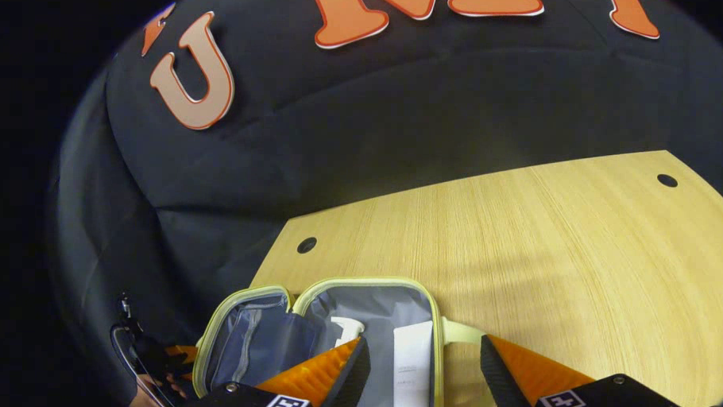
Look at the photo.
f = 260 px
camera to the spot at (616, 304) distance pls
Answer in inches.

Around 6.8 inches

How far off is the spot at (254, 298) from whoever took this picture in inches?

Around 15.7 inches

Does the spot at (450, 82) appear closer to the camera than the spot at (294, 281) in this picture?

Yes

